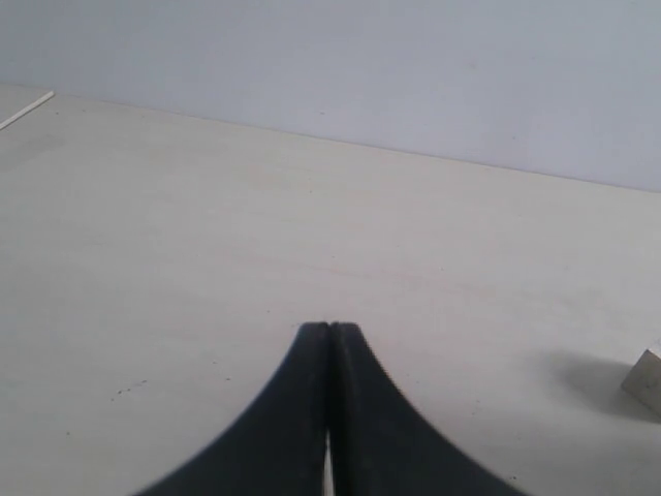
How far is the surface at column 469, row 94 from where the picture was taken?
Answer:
64 cm
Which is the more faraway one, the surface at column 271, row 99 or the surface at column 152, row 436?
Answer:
the surface at column 271, row 99
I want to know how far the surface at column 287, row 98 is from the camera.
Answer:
65 cm
